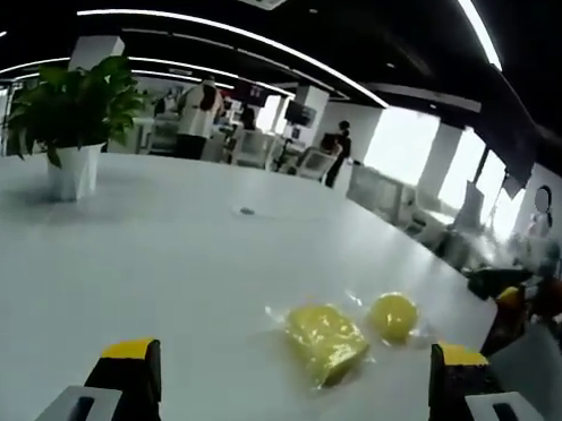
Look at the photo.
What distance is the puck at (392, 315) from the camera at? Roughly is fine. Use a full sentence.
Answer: The camera sees the puck at (392, 315) at a depth of 12 inches.
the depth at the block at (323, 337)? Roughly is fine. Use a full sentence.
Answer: Looking through the camera, the block at (323, 337) is about 9 inches away.
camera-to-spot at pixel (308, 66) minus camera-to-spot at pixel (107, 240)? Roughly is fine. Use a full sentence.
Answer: The spot at pixel (308, 66) is more remote from the camera than the spot at pixel (107, 240) by 188 inches.
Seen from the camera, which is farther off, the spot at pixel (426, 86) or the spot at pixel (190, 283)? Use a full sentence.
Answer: Of the spot at pixel (426, 86) and the spot at pixel (190, 283), the one sitting further away is the spot at pixel (426, 86).
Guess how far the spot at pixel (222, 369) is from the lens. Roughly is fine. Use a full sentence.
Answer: Along the camera's viewing axis, the spot at pixel (222, 369) is 8 inches out.
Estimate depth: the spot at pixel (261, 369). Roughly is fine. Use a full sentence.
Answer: The z-distance from the camera to the spot at pixel (261, 369) is 8 inches.
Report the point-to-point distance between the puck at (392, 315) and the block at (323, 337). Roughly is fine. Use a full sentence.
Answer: Measured in 3D, the distance from the puck at (392, 315) to the block at (323, 337) is 6 inches.
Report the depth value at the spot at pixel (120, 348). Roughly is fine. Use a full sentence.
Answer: The distance between the lens and the spot at pixel (120, 348) is 3 inches.
